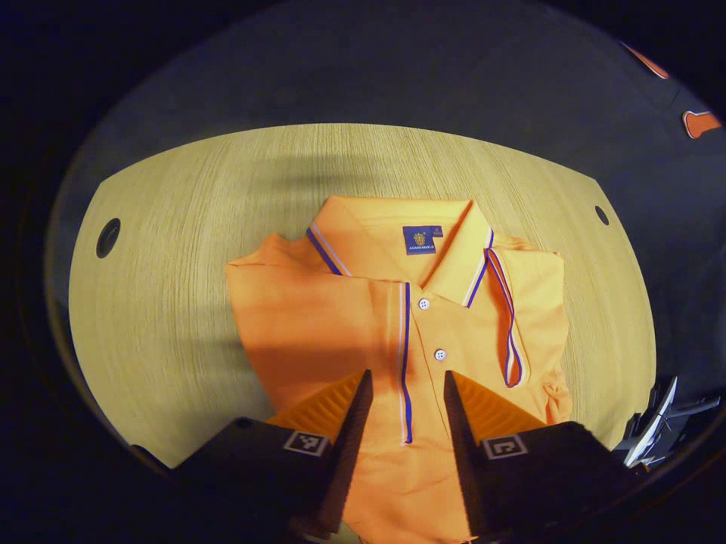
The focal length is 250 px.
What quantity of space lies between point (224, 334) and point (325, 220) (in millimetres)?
138

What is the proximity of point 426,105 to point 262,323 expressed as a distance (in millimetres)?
339

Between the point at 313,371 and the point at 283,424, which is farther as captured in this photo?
the point at 313,371

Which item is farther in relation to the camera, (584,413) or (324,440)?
(584,413)

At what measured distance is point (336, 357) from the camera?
16.7 centimetres

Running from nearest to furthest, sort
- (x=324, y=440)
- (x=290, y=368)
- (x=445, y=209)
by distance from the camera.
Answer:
(x=324, y=440), (x=290, y=368), (x=445, y=209)

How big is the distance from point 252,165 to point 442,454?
37.8 cm

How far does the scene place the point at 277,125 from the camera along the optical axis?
0.849ft

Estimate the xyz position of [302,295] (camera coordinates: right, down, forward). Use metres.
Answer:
(-0.046, 0.020, 0.178)

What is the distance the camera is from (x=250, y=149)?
238 millimetres

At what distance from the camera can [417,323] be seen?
0.186 metres

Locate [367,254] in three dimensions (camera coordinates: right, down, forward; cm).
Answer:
(0.4, -1.7, 19.8)

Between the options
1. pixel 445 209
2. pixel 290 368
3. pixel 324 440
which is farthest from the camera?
pixel 445 209

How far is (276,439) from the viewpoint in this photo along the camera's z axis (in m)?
0.063

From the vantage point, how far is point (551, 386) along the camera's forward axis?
0.543 ft

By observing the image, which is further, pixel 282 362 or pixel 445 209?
pixel 445 209

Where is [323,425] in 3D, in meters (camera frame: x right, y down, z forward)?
(-0.021, 0.074, 0.084)

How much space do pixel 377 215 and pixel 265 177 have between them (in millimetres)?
132

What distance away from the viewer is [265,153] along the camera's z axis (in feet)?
0.784

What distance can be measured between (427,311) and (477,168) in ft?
0.771

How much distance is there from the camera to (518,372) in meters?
0.169

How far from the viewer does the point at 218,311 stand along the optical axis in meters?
0.174

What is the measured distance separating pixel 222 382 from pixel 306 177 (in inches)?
9.13
